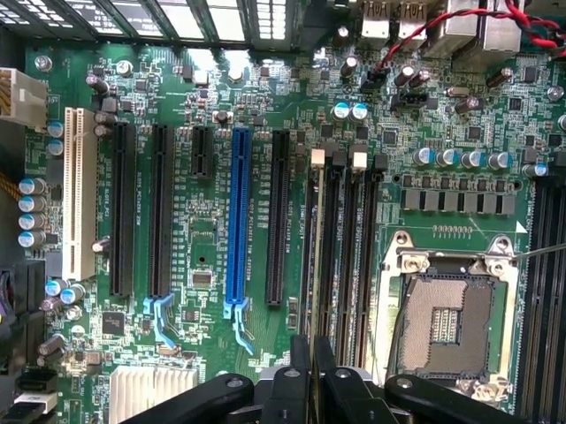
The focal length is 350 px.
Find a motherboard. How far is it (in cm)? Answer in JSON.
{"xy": [225, 203], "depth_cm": 18.8}
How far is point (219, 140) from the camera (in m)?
0.19
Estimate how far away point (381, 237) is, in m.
0.19
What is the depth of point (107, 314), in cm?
18.9
